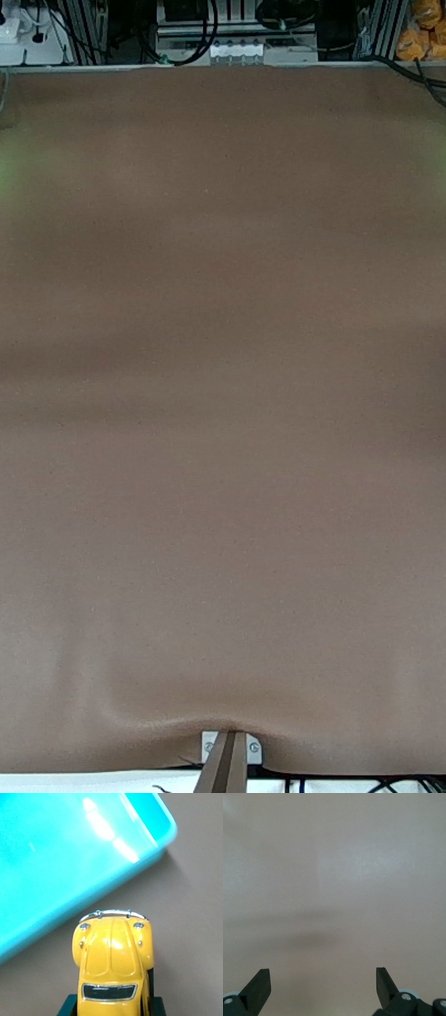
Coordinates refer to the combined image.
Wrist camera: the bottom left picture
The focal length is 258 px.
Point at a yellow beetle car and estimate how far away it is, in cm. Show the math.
Pixel: (113, 995)
Edge pixels: (78, 996), (149, 992)
Size in the image = √((149 − 78)² + (996 − 992)²) = 71 px
Actual size ≈ 3.9 cm
Depth = focal length × actual size ÷ size in the image = 258 × 3.9 ÷ 71 = 14.2 cm
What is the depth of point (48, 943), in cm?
35.8
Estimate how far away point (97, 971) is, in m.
0.136
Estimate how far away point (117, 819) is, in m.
0.347
